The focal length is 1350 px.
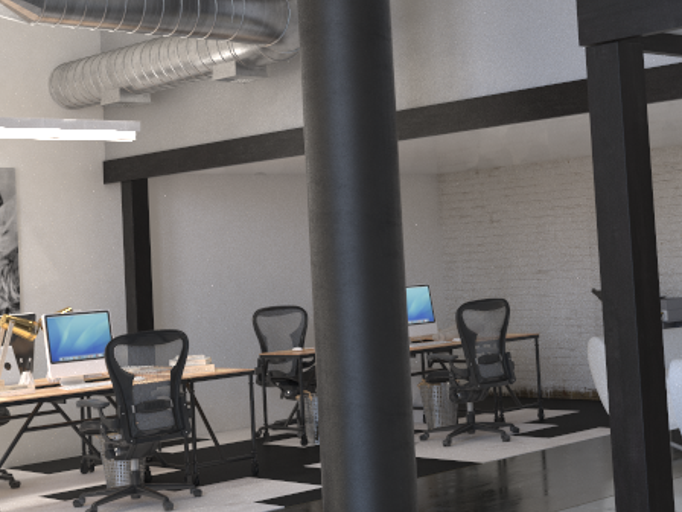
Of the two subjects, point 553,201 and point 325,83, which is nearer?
point 325,83

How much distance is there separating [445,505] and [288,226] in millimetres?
5303

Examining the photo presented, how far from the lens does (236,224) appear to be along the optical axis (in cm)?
1241

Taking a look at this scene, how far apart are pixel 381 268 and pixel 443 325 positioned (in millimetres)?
6694

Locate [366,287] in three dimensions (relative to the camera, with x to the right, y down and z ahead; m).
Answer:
(0.14, 0.17, 7.41)

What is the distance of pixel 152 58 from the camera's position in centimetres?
1008

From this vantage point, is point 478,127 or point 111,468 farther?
point 111,468

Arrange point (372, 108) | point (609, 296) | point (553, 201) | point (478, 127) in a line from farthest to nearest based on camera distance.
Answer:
1. point (553, 201)
2. point (478, 127)
3. point (372, 108)
4. point (609, 296)

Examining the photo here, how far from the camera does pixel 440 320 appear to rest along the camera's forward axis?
14024mm

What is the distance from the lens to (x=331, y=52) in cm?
743

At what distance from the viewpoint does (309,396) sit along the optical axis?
35.7 feet

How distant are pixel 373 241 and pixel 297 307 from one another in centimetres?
471

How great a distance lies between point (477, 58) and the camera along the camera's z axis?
8244 millimetres

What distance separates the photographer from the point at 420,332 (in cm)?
1104

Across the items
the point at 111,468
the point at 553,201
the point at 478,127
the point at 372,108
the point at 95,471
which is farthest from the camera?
the point at 553,201

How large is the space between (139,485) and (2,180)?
332 centimetres

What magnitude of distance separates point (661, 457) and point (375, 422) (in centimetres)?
263

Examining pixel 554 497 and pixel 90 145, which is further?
pixel 90 145

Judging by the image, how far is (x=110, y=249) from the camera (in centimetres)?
1157

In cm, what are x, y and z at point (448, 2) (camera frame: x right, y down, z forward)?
(67, -160, 841)

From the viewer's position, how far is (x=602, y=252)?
504 centimetres

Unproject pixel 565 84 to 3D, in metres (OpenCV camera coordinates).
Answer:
(1.29, -0.99, 7.68)

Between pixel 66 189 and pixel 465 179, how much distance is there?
4281 millimetres
